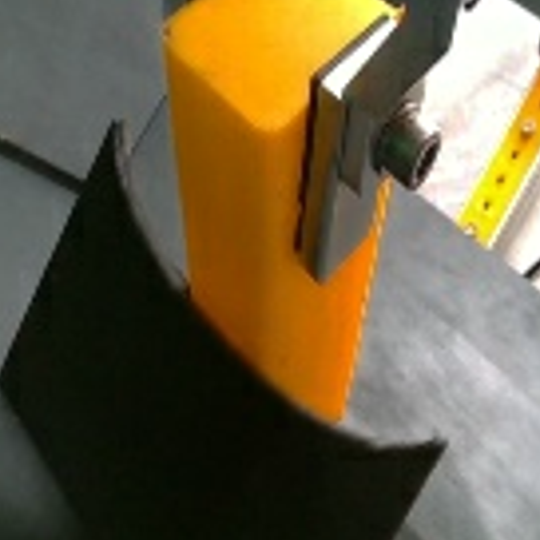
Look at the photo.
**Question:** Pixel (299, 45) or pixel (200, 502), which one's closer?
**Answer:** pixel (299, 45)

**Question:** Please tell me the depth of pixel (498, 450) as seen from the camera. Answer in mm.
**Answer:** Estimated at 385 millimeters.

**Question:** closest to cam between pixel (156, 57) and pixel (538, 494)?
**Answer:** It's pixel (538, 494).

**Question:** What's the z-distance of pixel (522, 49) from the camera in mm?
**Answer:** Somewhere near 601 millimeters.

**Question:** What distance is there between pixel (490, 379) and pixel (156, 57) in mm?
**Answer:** Roughly 350 millimeters in a straight line.

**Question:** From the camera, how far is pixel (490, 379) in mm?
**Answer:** 416 millimeters or so.

